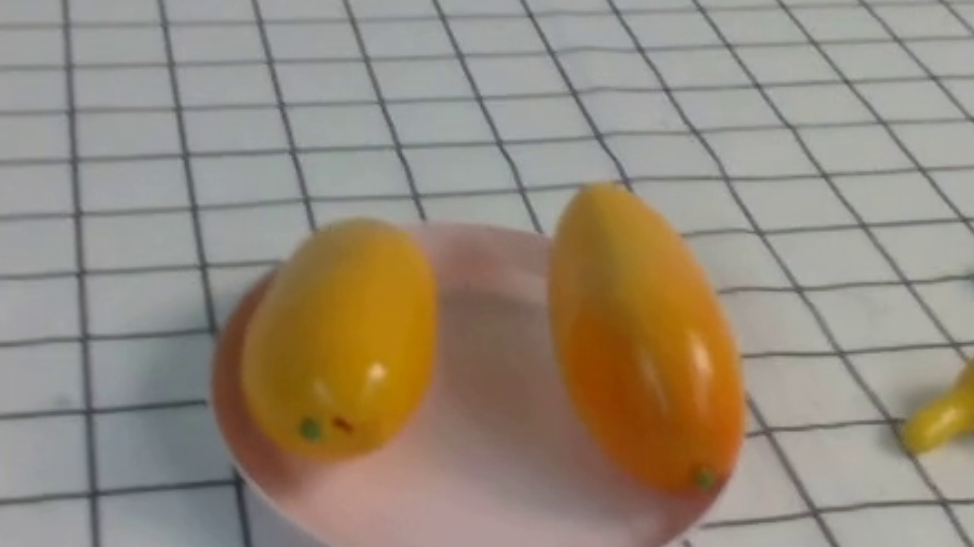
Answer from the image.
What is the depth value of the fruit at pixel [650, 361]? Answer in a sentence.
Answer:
The distance from the camera to the fruit at pixel [650, 361] is 42.8 cm.
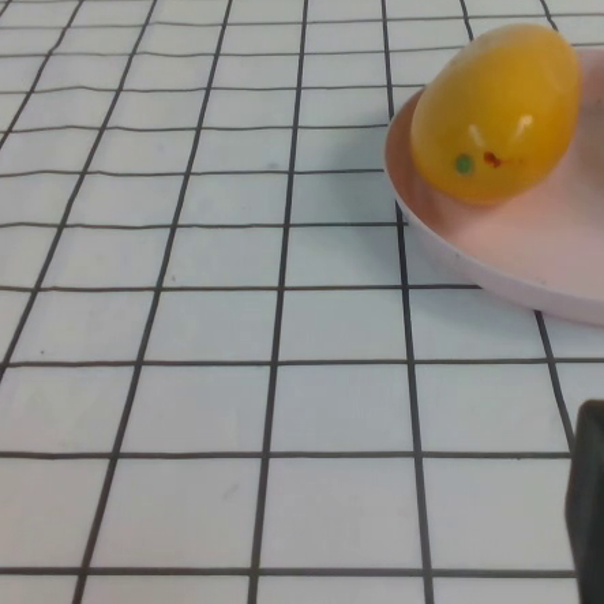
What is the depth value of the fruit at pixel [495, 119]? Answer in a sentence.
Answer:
The distance from the camera to the fruit at pixel [495, 119] is 29.8 cm.
